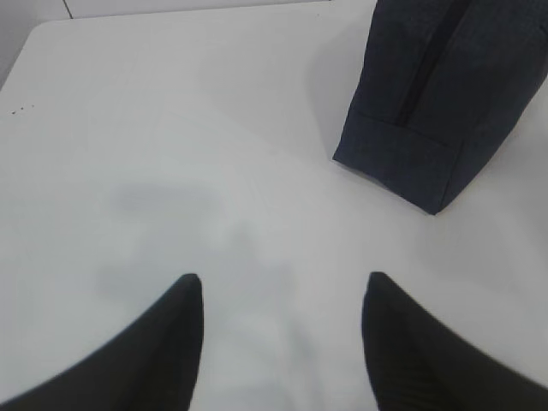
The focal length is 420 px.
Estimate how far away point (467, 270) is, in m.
0.31
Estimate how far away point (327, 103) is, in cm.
42.9
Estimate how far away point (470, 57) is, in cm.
23.8
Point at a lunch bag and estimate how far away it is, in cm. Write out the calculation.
Position in the image: (436, 103)
Edges: (362, 72), (520, 115)
Size in the image = √((520 - 362)² + (115 - 72)²) = 164 px
Real size ≈ 10.3 cm
Distance from the camera = focal length · real size / size in the image = 420 · 10.3 / 164 = 26.4 cm
